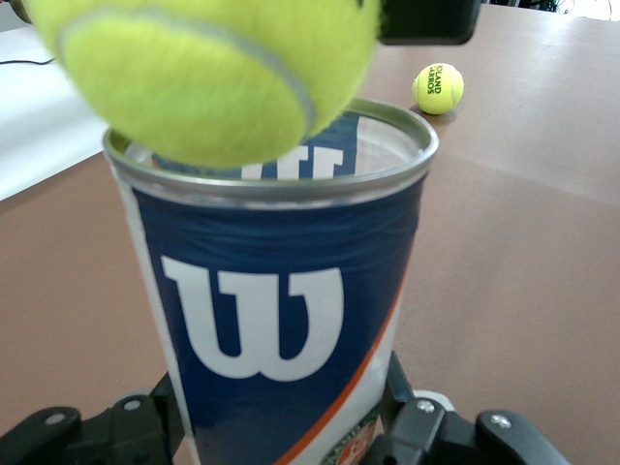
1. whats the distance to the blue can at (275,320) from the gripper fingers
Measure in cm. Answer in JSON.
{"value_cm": 9.1}
